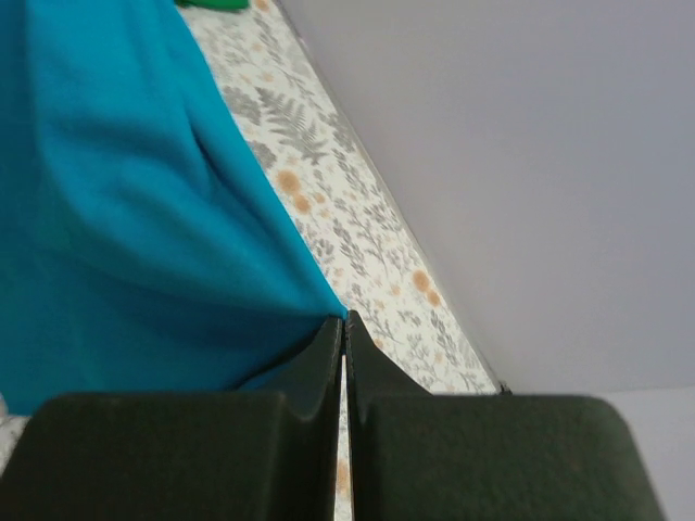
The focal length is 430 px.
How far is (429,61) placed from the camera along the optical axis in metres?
0.664

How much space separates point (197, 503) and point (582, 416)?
2.9cm

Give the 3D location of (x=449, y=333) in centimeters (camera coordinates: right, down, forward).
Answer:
(18.2, 12.3, 76.7)

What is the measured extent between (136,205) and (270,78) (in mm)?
630

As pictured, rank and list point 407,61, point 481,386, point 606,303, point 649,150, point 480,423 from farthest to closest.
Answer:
1. point 481,386
2. point 407,61
3. point 606,303
4. point 649,150
5. point 480,423

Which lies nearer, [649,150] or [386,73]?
[649,150]

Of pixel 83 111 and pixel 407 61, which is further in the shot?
pixel 407 61

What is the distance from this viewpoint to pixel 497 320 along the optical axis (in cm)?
77.1

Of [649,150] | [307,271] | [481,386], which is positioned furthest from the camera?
[481,386]

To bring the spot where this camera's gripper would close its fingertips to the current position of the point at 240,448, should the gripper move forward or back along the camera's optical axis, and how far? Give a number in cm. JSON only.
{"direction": "back", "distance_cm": 11.8}

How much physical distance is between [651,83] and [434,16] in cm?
30.7

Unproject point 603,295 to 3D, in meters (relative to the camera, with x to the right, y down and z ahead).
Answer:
(0.380, 0.045, 0.629)

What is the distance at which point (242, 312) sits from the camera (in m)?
0.155

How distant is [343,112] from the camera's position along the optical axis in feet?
2.648

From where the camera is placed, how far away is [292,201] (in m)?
0.660

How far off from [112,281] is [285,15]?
30.91 inches

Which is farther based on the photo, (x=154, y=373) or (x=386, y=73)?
(x=386, y=73)

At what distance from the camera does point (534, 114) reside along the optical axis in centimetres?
59.5

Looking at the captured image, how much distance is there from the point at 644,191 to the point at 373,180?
1.358 ft

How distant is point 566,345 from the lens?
0.701m

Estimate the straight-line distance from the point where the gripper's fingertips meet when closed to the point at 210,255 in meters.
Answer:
0.053

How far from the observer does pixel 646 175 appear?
536mm

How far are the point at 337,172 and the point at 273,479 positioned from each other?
2.365ft

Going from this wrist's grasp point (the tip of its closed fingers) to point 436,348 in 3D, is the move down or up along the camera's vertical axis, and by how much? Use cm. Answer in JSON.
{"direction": "down", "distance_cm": 12.5}

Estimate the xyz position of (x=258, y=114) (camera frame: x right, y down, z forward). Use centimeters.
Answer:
(-14.1, -23.9, 67.5)

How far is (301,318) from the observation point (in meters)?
0.150

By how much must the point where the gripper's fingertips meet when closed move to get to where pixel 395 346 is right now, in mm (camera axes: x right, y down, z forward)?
(77, 110, 529)
